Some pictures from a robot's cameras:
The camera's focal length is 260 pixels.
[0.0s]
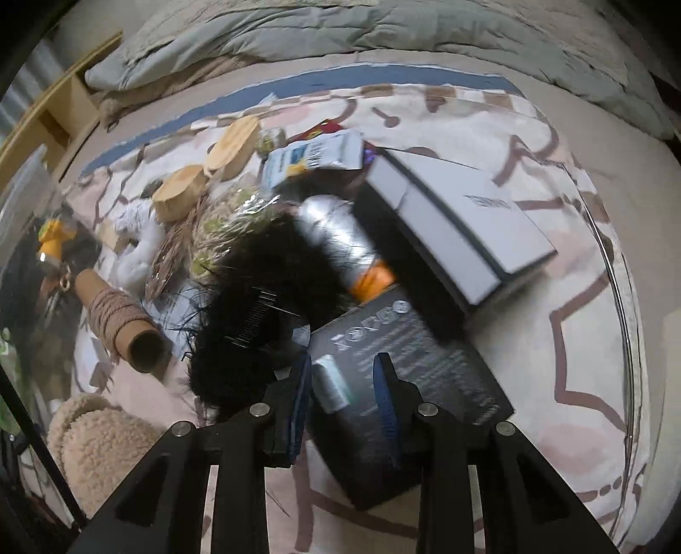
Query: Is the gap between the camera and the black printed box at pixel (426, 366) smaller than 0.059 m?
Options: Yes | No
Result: No
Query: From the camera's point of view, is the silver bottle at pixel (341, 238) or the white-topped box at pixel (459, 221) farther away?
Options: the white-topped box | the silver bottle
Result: the silver bottle
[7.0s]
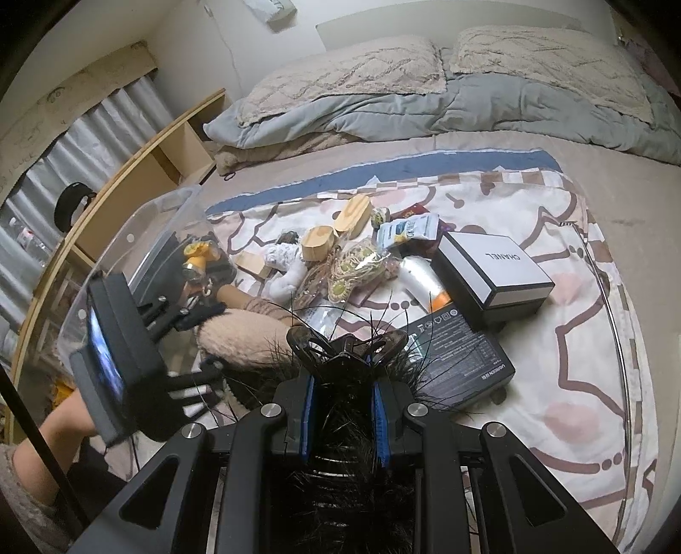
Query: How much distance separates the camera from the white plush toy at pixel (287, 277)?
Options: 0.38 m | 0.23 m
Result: 0.38 m
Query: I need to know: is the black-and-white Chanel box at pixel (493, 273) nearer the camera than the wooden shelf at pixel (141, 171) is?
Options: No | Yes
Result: Yes
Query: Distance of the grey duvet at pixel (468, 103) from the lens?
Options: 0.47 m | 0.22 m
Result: 0.47 m
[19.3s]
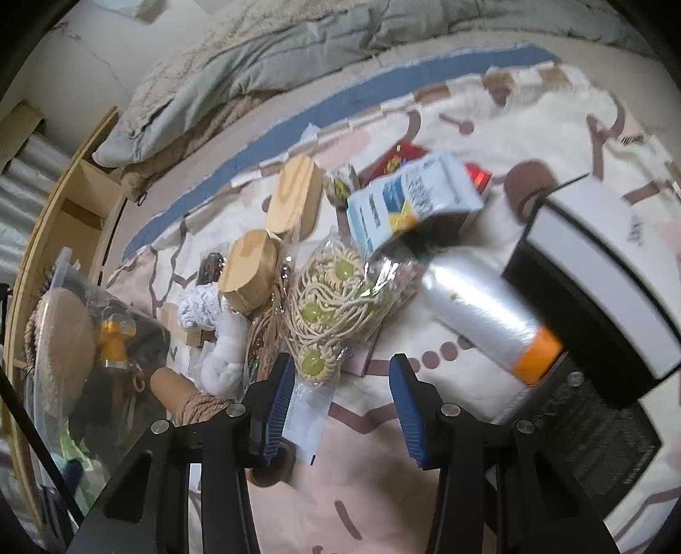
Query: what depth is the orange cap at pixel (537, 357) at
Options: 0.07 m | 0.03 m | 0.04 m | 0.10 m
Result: 0.10 m
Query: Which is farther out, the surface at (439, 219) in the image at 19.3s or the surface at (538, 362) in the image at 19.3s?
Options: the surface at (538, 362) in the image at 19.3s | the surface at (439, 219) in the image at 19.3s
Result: the surface at (439, 219) in the image at 19.3s
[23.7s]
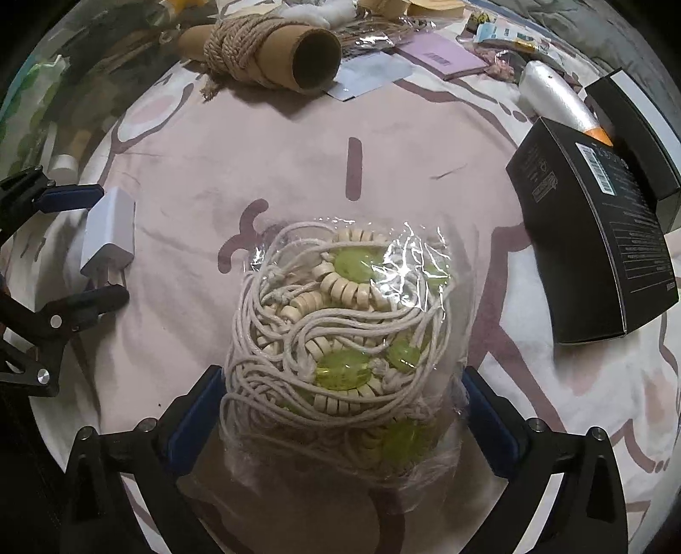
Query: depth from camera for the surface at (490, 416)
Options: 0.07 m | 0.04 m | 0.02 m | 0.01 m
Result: 0.07 m
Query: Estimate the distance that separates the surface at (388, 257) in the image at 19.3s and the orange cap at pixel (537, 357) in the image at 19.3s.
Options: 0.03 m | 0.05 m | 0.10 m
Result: 0.10 m
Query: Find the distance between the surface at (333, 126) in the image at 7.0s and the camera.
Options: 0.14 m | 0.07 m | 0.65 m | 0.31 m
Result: 0.65 m
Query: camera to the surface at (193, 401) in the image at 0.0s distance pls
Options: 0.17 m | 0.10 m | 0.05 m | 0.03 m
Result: 0.17 m
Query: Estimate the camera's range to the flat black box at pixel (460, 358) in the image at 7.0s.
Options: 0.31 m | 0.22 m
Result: 0.22 m
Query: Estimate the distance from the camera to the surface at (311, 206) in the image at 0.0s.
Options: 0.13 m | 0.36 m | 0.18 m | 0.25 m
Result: 0.18 m
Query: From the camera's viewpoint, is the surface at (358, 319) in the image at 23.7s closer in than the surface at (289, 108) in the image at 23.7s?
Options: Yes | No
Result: Yes
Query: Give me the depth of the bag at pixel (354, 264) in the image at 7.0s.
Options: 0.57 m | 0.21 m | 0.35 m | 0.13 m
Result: 0.35 m
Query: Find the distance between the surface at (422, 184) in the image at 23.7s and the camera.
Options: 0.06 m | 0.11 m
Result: 0.11 m
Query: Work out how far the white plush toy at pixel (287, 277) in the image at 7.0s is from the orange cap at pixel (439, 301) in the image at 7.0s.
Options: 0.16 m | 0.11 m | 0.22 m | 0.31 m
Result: 0.22 m
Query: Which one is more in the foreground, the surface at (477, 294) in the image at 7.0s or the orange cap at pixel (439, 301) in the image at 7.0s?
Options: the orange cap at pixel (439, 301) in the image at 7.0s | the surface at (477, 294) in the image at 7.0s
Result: the surface at (477, 294) in the image at 7.0s
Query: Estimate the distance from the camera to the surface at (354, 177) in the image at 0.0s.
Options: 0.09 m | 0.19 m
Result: 0.19 m
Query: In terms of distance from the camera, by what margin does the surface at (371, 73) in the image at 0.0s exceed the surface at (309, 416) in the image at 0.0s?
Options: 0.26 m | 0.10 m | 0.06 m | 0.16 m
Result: 0.16 m
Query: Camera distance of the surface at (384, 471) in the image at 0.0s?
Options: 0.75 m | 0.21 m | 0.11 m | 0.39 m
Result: 0.11 m
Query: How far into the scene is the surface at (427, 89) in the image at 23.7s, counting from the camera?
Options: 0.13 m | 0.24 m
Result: 0.13 m
